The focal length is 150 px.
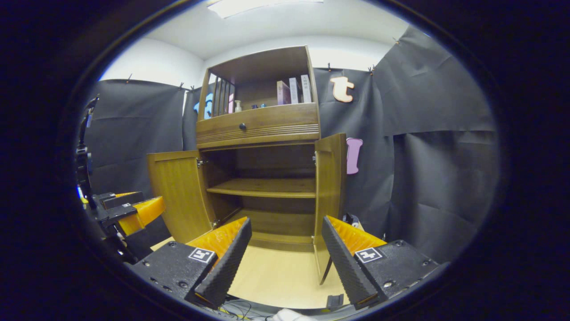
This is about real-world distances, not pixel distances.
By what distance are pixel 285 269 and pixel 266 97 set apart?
1.132 meters

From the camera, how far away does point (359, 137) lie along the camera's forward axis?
970 mm

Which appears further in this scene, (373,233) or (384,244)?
(373,233)

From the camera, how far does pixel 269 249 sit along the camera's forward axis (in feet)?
1.996

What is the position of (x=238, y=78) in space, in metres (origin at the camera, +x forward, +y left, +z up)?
(0.787, 0.332, 0.689)

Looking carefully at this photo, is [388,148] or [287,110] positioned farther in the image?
[388,148]

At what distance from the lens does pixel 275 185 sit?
0.675 metres

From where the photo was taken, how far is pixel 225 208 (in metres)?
0.787

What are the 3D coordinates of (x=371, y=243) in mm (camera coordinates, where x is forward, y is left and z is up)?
(79, -67, -70)

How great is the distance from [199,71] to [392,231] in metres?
2.765

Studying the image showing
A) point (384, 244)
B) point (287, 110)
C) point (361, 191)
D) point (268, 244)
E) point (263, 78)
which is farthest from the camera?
point (361, 191)

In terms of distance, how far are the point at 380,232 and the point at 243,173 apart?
131.1 centimetres

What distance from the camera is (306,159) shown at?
865 millimetres

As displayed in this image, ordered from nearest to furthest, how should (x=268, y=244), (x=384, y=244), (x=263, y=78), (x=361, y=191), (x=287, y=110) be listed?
(x=384, y=244)
(x=287, y=110)
(x=268, y=244)
(x=263, y=78)
(x=361, y=191)

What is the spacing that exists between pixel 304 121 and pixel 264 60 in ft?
1.818

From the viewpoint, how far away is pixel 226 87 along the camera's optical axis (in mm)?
823

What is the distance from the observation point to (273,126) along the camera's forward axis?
0.502 meters

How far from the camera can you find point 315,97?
468mm

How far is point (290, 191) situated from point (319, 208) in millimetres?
157

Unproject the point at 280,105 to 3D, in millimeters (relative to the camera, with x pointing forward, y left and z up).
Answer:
(488, 19, 247)

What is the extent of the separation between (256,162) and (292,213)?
452mm

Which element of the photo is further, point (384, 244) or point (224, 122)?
point (224, 122)

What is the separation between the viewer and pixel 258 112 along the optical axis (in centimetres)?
50.8
